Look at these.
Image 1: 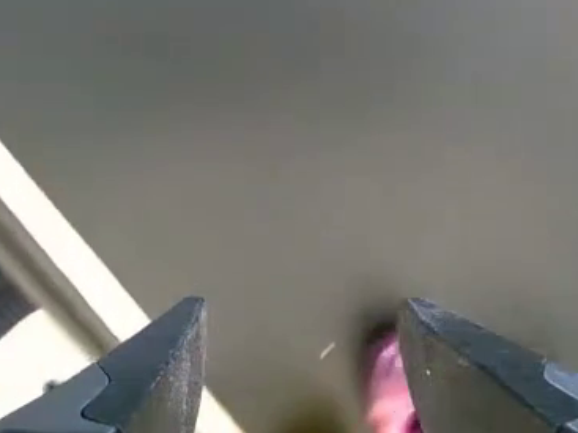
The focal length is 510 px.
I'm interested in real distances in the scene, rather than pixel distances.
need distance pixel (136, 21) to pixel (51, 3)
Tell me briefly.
Close to 26 millimeters.
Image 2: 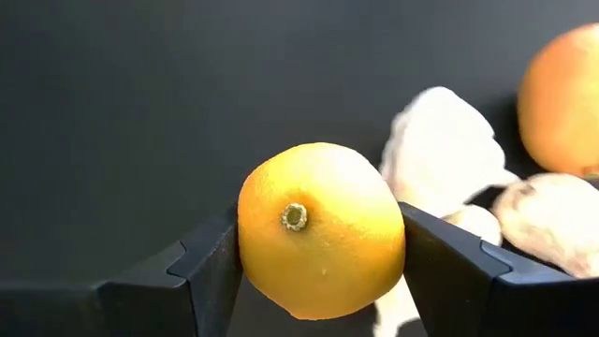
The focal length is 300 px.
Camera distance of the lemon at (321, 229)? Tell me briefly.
About 79 millimeters.
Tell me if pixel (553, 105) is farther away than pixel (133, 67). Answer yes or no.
No
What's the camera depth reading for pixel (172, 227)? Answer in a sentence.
The camera is 184 millimeters from pixel (172, 227).
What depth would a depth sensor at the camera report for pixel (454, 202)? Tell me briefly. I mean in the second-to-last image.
189 millimeters.
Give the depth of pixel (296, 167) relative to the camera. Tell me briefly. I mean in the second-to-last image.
182 millimeters or so.
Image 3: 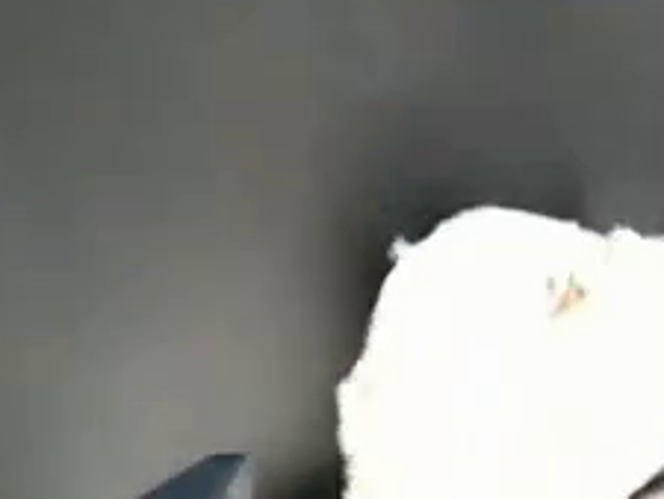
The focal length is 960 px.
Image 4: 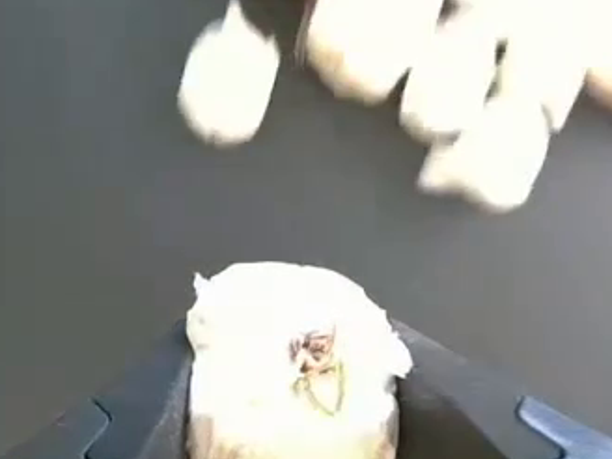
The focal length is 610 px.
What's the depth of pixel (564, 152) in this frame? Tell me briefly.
Looks like 273 millimeters.
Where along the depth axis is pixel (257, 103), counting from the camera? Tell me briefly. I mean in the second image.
Close to 207 millimeters.
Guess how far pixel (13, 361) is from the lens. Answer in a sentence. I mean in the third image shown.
It's roughly 147 millimeters from the lens.
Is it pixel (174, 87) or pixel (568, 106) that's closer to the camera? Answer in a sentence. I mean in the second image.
The closer one is pixel (568, 106).
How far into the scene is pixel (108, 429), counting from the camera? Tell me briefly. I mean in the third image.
Roughly 162 millimeters.
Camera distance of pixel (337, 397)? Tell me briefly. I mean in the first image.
Depth: 238 millimeters.
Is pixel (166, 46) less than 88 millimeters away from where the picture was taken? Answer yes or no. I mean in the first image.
No
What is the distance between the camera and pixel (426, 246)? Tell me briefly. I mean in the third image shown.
Roughly 132 millimeters.
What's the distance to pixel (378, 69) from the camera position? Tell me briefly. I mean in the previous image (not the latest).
Roughly 118 millimeters.
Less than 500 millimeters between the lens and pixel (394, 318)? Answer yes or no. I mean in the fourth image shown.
Yes
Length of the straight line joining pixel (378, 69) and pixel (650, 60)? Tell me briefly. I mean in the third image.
Straight line: 35 millimeters.
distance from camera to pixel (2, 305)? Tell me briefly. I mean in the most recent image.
Around 217 millimeters.
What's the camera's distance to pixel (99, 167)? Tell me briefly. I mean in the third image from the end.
Roughly 201 millimeters.
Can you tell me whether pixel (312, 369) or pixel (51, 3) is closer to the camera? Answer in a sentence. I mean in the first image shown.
Pixel (51, 3) is nearer.
